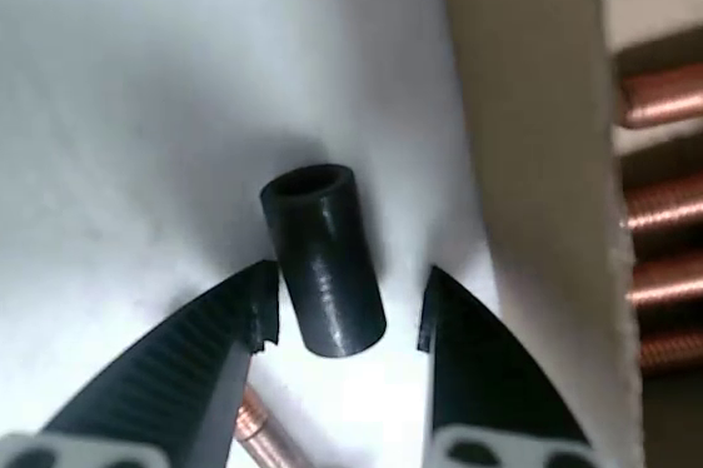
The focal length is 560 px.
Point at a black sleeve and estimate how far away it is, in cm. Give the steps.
Location: (325, 257)
Edges: (302, 168), (349, 355)
Apparent size = √((349 − 302)² + (355 − 168)²) = 193 px
Physical size ≈ 4.2 cm
Depth = focal length × physical size ÷ apparent size = 560 × 4.2 ÷ 193 = 12.2 cm
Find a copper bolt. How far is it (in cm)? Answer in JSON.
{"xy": [278, 446], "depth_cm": 14.1}
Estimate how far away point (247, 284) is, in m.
0.12
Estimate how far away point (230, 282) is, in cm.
12.4
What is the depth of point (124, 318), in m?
0.13
